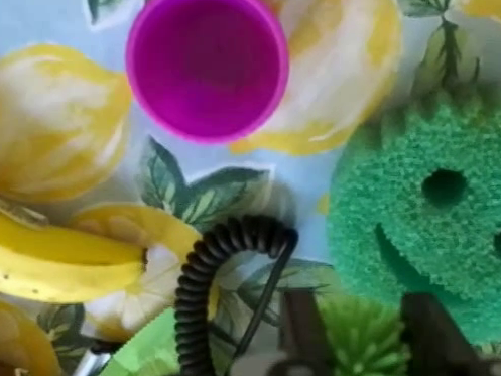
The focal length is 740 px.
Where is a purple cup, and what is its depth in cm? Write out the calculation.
Pixel: (208, 59)
Edges: (126, 42), (287, 77)
Size in pixels = √((287 − 126)² + (77 − 42)²) = 165 px
Physical size ≈ 6.0 cm
Distance = focal length × physical size / size in pixels = 740 × 6.0 / 165 = 26.9 cm
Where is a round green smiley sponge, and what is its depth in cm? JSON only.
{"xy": [470, 205], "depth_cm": 26.5}
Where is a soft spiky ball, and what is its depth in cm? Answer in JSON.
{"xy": [368, 366], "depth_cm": 16.2}
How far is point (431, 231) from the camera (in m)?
0.272
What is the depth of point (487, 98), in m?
0.259
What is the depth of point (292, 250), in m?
0.313
